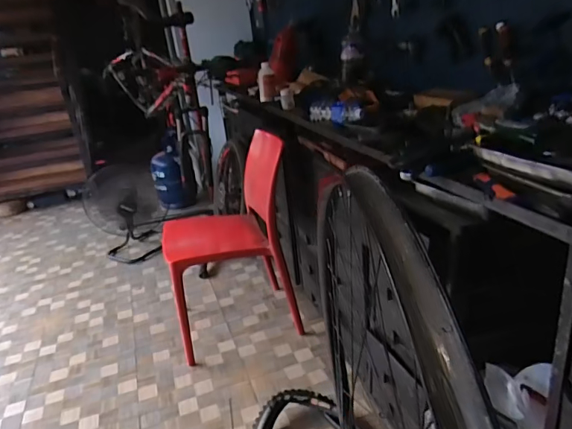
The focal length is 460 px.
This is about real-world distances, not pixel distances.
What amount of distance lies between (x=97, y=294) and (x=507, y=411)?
6.668 ft

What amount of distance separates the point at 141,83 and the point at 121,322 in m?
1.370

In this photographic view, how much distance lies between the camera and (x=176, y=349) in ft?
6.278

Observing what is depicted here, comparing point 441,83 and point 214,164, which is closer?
point 441,83

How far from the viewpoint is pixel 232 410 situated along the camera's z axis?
1.575 meters

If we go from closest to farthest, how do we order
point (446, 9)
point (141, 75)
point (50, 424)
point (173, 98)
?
point (446, 9) < point (50, 424) < point (173, 98) < point (141, 75)

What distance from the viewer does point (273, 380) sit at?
1.685m

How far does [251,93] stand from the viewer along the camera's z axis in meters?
2.388

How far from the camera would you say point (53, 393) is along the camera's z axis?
174.9cm

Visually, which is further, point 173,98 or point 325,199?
point 173,98

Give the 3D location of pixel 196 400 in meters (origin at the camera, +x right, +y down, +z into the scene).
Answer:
(-0.321, 0.665, 1.638)

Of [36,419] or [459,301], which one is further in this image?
[36,419]

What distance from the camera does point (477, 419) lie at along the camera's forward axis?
0.189 meters

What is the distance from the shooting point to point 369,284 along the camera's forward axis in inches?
55.48

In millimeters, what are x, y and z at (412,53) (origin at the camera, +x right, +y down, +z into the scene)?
(443, -562, 1595)

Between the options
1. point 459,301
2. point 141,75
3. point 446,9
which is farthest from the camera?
point 141,75

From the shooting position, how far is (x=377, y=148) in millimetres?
1183

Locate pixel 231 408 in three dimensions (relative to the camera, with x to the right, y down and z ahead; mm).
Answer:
(-189, 671, 1582)

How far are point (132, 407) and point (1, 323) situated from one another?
39.99 inches

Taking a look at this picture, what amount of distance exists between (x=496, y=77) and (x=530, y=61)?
0.134 m

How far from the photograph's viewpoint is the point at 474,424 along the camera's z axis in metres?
0.189

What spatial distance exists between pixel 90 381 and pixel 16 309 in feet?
2.712

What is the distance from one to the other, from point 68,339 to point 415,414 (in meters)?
1.562
